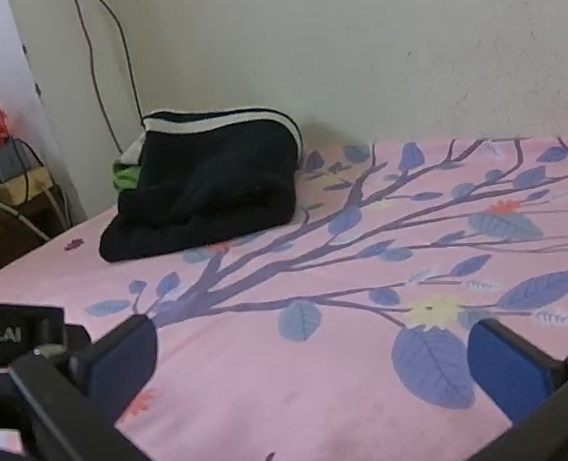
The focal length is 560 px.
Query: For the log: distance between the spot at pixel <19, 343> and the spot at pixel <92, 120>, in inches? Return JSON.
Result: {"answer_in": 29.7}
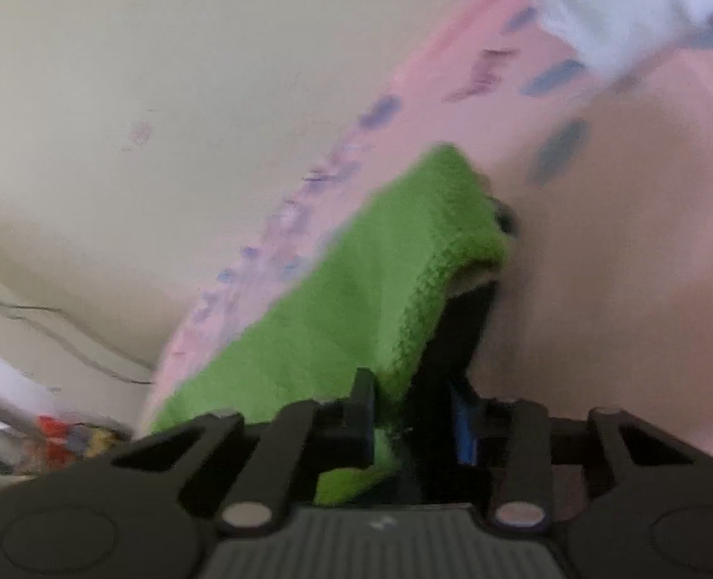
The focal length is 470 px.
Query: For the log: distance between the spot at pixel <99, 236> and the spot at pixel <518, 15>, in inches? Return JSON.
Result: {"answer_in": 25.9}
